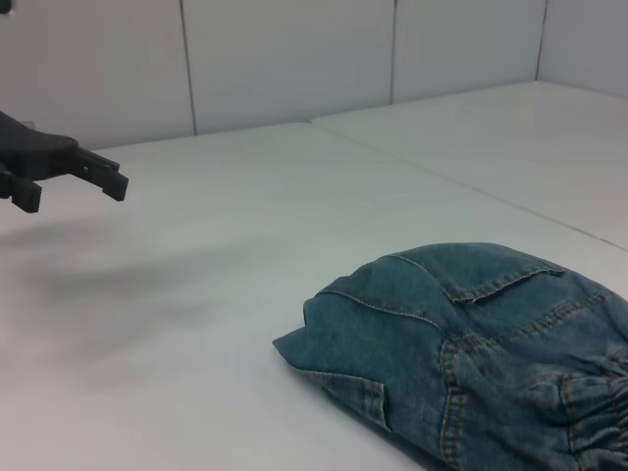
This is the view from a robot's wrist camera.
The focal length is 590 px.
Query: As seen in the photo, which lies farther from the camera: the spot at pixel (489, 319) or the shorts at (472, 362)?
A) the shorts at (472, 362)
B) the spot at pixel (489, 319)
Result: B
